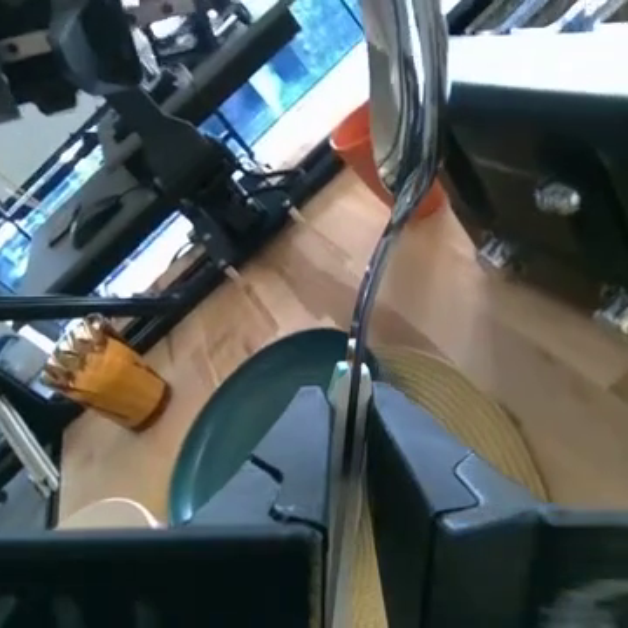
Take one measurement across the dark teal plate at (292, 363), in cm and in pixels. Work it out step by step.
Physical size ~ 17.5 cm
Edges: (171, 484), (331, 330)
Size in pixels = sqrt((331 - 171)**2 + (484 - 330)**2) = 222 px
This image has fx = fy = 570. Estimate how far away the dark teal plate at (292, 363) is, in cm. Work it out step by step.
Depth = focal length * physical size / size in pixels = 570 * 17.5 / 222 = 44.9 cm
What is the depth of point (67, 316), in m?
0.680
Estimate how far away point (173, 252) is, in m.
0.933
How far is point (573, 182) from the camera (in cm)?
23.9
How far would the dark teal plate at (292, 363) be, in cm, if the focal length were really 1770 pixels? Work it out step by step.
Depth = focal length * physical size / size in pixels = 1770 * 17.5 / 222 = 139.5 cm
